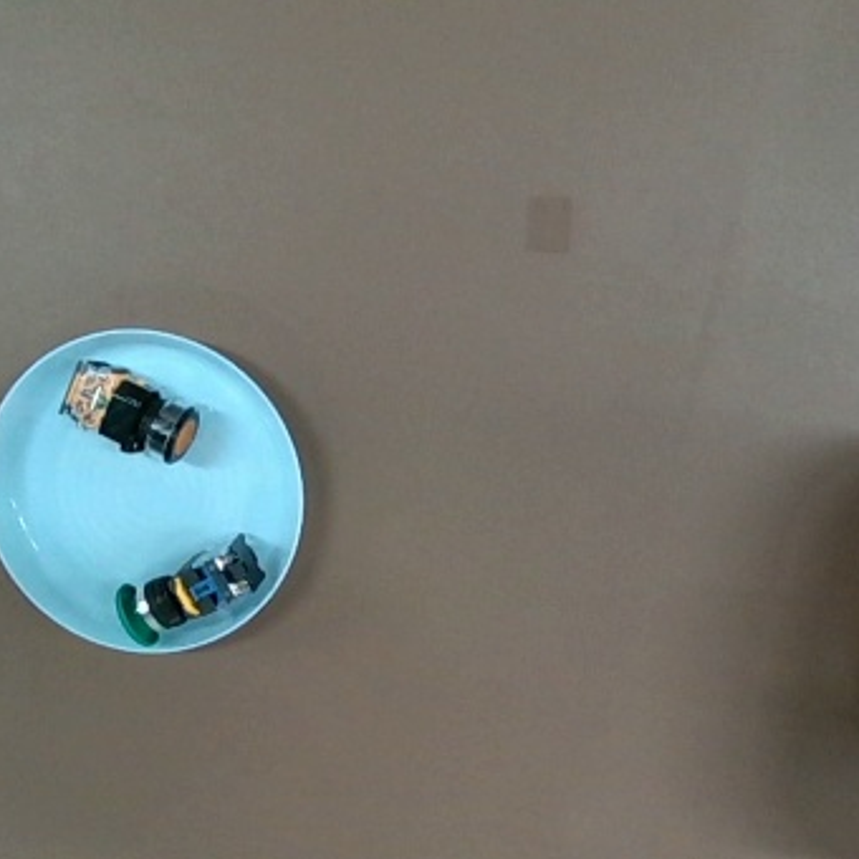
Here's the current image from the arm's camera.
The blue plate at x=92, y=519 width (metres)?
That'd be about 0.184 m.
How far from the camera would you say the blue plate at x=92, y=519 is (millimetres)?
Close to 569 mm.
